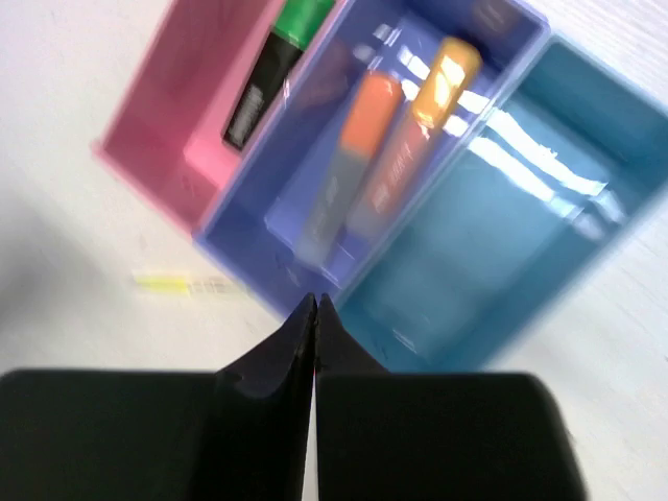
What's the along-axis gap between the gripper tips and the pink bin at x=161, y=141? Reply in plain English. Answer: Projected onto the approach axis, the distance from the fingertips to the pink bin comes to 12.7 centimeters.
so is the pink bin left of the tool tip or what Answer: yes
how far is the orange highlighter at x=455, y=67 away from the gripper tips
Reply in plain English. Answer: From the fingertips, the distance to the orange highlighter at x=455, y=67 comes to 14.9 centimeters.
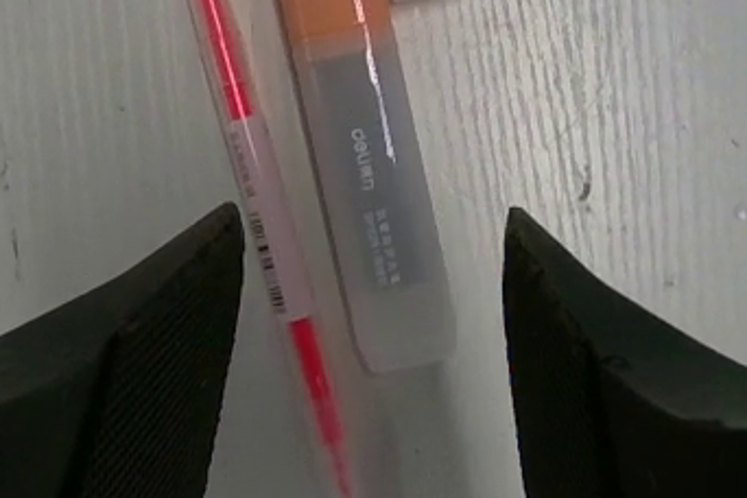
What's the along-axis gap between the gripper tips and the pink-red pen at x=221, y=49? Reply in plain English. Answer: Projected onto the approach axis, the distance from the fingertips to the pink-red pen comes to 6.0 centimeters.
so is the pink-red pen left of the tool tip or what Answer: yes
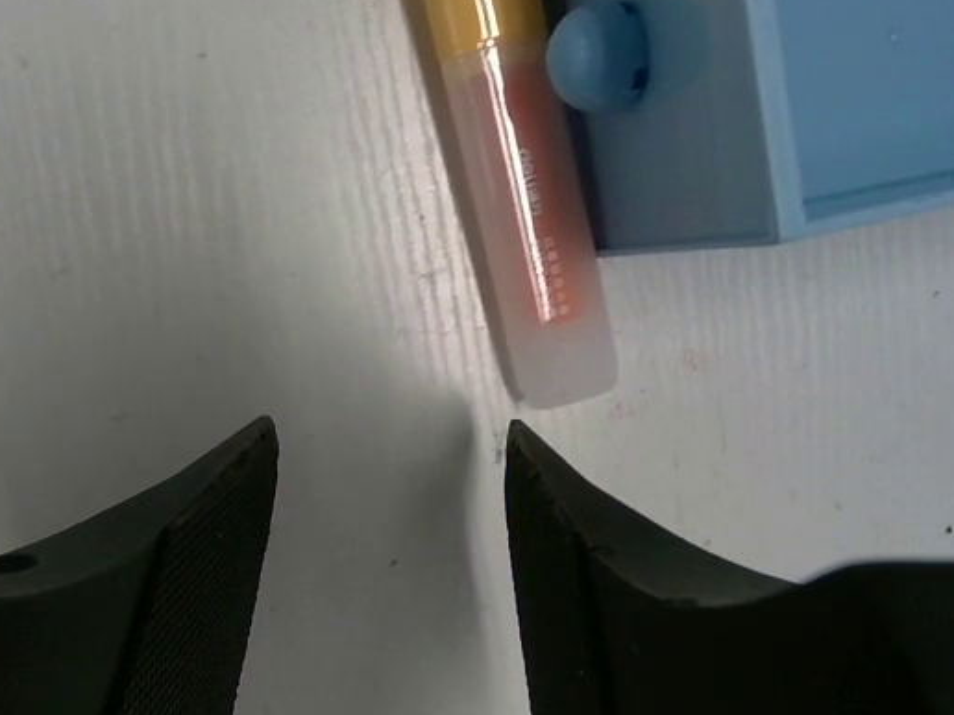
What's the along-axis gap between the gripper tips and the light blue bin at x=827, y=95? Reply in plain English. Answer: Projected onto the approach axis, the distance from the fingertips to the light blue bin comes to 7.4 centimeters.
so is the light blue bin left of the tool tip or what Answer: no
